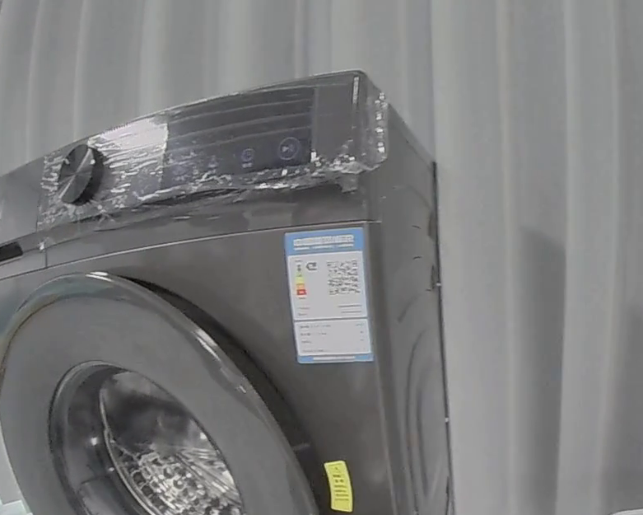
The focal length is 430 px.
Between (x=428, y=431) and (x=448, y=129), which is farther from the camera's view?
(x=448, y=129)

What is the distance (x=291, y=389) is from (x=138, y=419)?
300 millimetres

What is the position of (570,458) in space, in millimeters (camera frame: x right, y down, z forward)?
(459, 380, 660)

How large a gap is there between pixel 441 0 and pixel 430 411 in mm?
690

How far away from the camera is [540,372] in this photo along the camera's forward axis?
2.321 ft

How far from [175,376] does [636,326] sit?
2.460 feet

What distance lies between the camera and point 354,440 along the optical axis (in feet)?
1.212

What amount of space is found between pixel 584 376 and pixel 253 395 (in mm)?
617

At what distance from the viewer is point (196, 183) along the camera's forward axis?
40.2 centimetres

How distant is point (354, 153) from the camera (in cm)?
34.9

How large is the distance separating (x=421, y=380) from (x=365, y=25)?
679mm

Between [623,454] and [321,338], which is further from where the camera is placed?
[623,454]

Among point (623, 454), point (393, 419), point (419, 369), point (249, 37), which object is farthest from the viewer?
point (249, 37)

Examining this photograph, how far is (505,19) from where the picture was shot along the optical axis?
73.7 centimetres

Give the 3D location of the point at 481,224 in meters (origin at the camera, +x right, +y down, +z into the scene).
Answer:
(0.275, -0.066, 0.738)

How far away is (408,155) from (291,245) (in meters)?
0.210

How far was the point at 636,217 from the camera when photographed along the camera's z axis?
0.646 m

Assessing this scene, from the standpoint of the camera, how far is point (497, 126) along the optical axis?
2.440ft

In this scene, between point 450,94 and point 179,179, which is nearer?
point 179,179

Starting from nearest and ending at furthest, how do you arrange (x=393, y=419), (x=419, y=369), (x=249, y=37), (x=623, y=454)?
(x=393, y=419) < (x=419, y=369) < (x=623, y=454) < (x=249, y=37)

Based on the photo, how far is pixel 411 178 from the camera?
531mm

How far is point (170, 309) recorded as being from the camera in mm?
388

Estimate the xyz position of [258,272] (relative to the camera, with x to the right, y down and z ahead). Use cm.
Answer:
(-5.4, 1.2, 39.2)
